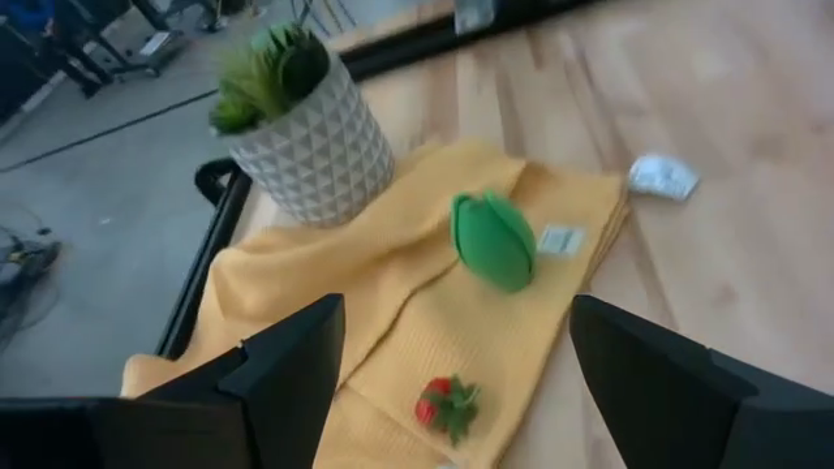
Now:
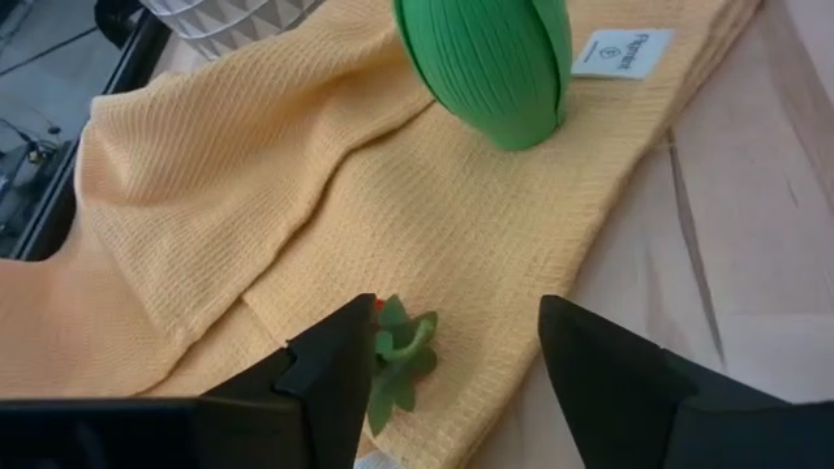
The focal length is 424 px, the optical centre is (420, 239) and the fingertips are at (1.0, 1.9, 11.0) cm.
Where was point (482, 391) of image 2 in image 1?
[503, 425]
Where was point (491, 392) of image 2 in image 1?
[508, 425]
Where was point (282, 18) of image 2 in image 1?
[353, 199]
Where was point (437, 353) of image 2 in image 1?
[477, 407]
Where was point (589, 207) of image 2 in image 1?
[550, 327]
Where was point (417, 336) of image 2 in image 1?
[473, 394]
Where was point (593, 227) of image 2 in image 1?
[552, 338]
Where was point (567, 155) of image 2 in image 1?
[537, 297]
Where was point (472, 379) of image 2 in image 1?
[498, 419]
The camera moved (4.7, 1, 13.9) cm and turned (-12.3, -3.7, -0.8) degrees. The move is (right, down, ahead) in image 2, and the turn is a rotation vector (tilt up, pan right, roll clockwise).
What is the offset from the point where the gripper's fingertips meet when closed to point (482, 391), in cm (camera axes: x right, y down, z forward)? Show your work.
Match in image 1: (503, 425)
Lens distortion: small
Corrected for the turn = (503, 425) rotated by (12.3, 3.7, 0.8) degrees = (523, 327)
Disparity in y = 327 - 391 = -64 px
Pixels from centre = 327 - 239 = 88 px
Depth = (focal length · move down - pixels from centre · move ahead) / disparity = (424 · 1 - 88 · 13.9) / (-64) = (424 - 1223.2) / (-64) = -799.2 / (-64) = 12.5 cm
Right of the camera = (x - centre x) · depth / focal length = (482 - 420) · 12.5 / 424 = 1.8 cm
Down from the camera = (y - centre y) · depth / focal length = (391 - 239) · 12.5 / 424 = 4.5 cm
From the fingertips = (right, down, depth) - fingertips = (1.8, 4.5, 12.5) - (1.0, 1.9, 11.0) = (0.8, 2.6, 1.5) cm
Between the fingers? no
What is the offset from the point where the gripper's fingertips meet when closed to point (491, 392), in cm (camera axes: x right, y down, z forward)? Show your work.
Match in image 1: (508, 425)
Lens distortion: small
Corrected for the turn = (508, 425) rotated by (12.3, 3.7, 0.8) degrees = (528, 328)
Disparity in y = 328 - 392 = -64 px
Pixels from centre = 328 - 239 = 89 px
Depth = (focal length · move down - pixels from centre · move ahead) / disparity = (424 · 1 - 89 · 13.9) / (-64) = (424 - 1237.1) / (-64) = -813.1 / (-64) = 12.7 cm
Right of the camera = (x - centre x) · depth / focal length = (491 - 420) · 12.7 / 424 = 2.1 cm
Down from the camera = (y - centre y) · depth / focal length = (392 - 239) · 12.7 / 424 = 4.6 cm
From the fingertips = (right, down, depth) - fingertips = (2.1, 4.6, 12.7) - (1.0, 1.9, 11.0) = (1.1, 2.7, 1.7) cm
Between the fingers? no
